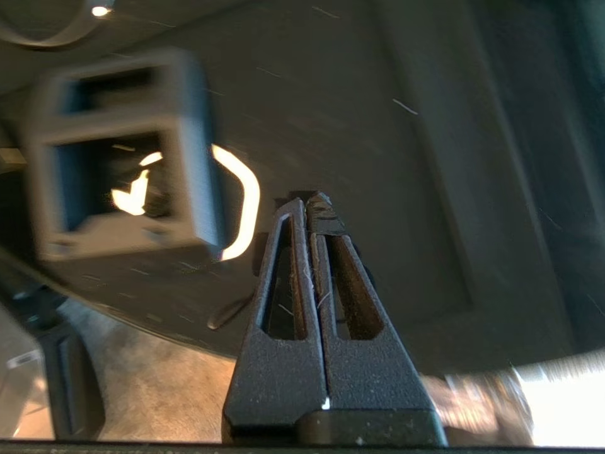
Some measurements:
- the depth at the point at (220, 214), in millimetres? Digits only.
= 239
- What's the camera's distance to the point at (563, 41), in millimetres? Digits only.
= 218
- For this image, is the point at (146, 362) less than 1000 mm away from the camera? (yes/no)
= yes
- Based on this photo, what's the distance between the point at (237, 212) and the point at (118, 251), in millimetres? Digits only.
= 72
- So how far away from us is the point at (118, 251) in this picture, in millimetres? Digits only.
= 212
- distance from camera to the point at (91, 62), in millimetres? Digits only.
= 247
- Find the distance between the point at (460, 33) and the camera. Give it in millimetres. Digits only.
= 222
